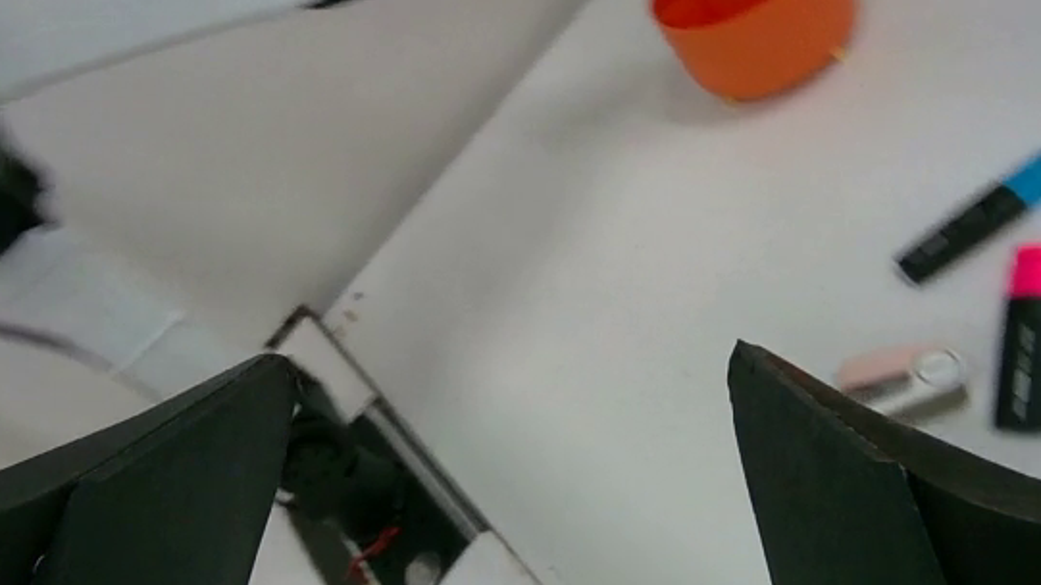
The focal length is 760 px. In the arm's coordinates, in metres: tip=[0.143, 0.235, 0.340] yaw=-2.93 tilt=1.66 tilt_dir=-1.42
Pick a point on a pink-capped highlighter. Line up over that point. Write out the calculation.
Pink-capped highlighter: pixel (1040, 270)
Going straight down, the gripper lands: below the image
Error right in the image ≈ 0.136 m
Error up in the image ≈ 0.193 m
Image right, in the arm's axes = (cos(yaw), sin(yaw)) = (cos(-2.93), sin(-2.93)) = (-0.978, -0.210)
Image up, in the arm's axes = (-sin(yaw), cos(yaw)) = (0.210, -0.978)
Move = error right × image right + error up × image up = 0.136 × (-0.978, -0.210) + 0.193 × (0.210, -0.978) = (-0.092, -0.217) m
Goal = tip + move = (0.143, 0.235) + (-0.092, -0.217) = (0.051, 0.018) m
Length of the move = √((-0.092)² + (-0.217)²) = 0.236 m
Lined up already (within 0.02 m)? 0.236 ≥ 0.02, so no
